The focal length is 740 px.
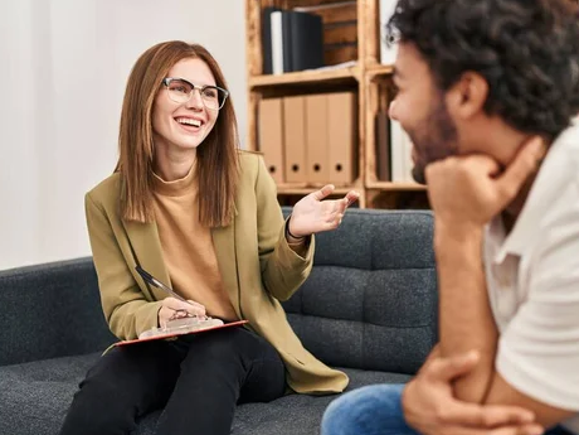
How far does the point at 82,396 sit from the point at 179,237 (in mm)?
429

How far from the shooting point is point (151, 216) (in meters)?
1.65

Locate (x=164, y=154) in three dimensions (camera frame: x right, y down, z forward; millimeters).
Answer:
(-283, -142, 1691)

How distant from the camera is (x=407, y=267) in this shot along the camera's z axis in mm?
1767

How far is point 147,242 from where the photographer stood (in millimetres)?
1647

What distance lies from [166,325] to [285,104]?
1447 millimetres

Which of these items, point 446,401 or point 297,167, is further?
point 297,167

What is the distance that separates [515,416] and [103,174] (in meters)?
2.63

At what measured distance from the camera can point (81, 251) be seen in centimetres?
310

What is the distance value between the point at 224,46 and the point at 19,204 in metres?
1.10

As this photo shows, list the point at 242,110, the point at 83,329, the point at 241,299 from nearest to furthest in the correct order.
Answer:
the point at 241,299, the point at 83,329, the point at 242,110

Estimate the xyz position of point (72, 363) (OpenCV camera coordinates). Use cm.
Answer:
(-56, 38, 194)

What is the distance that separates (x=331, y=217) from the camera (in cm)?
151

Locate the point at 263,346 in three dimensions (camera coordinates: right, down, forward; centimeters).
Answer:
(-5, 27, 155)

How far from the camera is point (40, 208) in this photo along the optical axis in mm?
2941

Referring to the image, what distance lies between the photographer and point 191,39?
11.0ft

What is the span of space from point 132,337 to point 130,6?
6.71ft

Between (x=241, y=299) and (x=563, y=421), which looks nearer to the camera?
(x=563, y=421)

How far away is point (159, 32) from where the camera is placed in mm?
3331

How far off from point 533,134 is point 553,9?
0.46 feet

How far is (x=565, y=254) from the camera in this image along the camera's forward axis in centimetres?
78

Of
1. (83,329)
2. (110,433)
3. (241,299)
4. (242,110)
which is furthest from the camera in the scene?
(242,110)

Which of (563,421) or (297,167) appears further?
(297,167)
